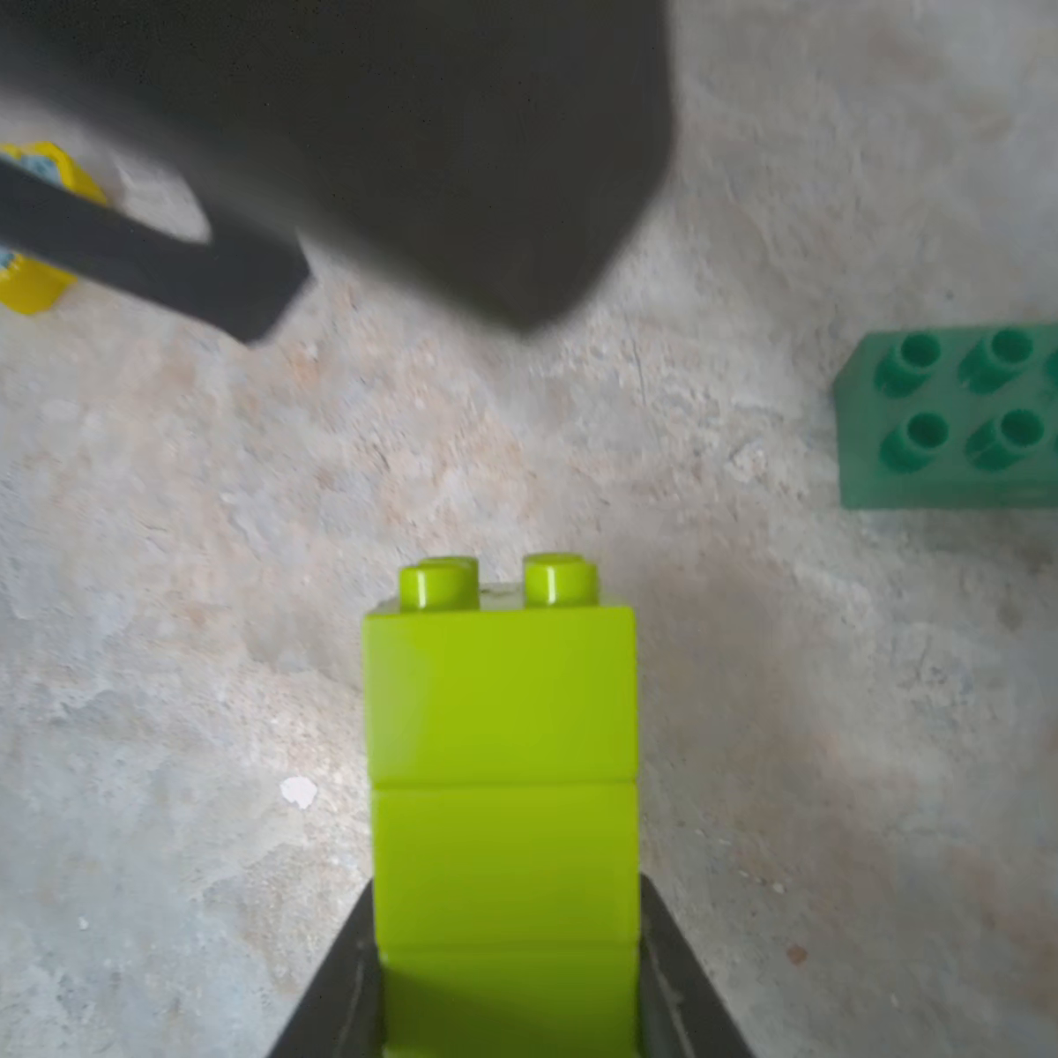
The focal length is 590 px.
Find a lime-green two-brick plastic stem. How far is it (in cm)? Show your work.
Location: (496, 666)
Opposite edges: (372, 810), (637, 804)
Apparent size = √((637 - 372)² + (810 - 804)²) = 265 px
Actual size ≈ 3.2 cm
Distance = focal length × actual size / apparent size = 590 × 3.2 / 265 = 7.1 cm
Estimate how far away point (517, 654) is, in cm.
7.0
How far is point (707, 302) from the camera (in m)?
0.159
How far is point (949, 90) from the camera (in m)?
0.156
